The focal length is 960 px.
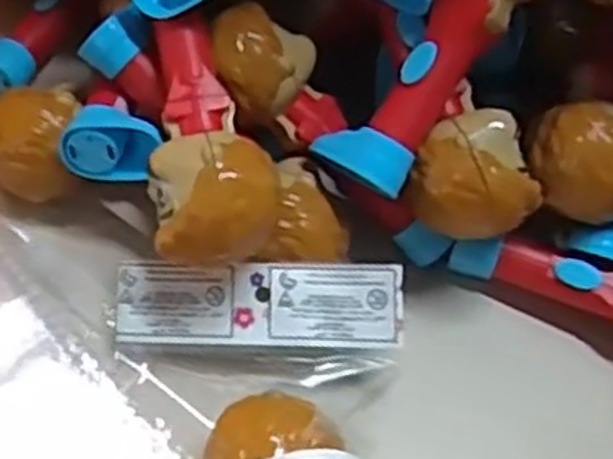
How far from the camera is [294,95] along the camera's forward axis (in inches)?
14.29

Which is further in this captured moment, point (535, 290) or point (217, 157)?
point (535, 290)

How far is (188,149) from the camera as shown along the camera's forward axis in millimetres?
314

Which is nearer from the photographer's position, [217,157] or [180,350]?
[217,157]

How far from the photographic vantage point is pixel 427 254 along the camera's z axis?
384 millimetres

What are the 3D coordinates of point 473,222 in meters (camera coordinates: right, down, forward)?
(0.058, -0.003, 0.354)

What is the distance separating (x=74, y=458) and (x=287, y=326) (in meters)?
0.09

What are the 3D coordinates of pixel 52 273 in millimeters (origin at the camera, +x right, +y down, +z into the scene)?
(-95, 17, 356)

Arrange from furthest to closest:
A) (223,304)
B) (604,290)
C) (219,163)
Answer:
(604,290) → (223,304) → (219,163)

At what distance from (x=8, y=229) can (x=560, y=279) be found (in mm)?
208

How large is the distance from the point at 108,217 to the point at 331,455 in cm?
13.8

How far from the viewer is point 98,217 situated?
1.226ft

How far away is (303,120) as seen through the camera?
1.202 feet

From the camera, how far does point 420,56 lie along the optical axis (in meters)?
0.34

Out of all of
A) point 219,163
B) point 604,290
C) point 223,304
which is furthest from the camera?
point 604,290

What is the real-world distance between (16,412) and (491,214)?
17.8 centimetres

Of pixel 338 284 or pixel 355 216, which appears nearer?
pixel 338 284

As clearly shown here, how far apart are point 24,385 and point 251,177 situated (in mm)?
108

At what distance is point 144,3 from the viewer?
333 mm

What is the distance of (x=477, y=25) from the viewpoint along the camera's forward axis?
0.34 metres

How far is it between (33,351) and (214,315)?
0.215 ft

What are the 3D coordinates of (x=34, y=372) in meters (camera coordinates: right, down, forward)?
(-0.094, 0.050, 0.330)

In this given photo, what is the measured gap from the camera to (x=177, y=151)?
0.32 meters
